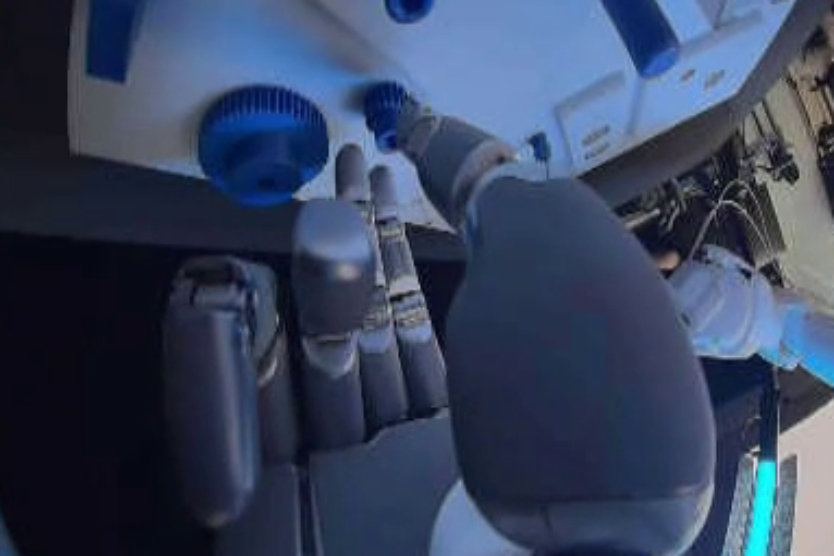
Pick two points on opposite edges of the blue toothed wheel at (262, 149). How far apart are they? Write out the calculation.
Physical span ≈ 4.6 cm
Opposite edges: (262, 86), (262, 203)
Span in the image = 203 − 86 = 117 px
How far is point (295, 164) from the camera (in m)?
0.116
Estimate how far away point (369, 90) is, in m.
0.127
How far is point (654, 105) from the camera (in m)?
0.213
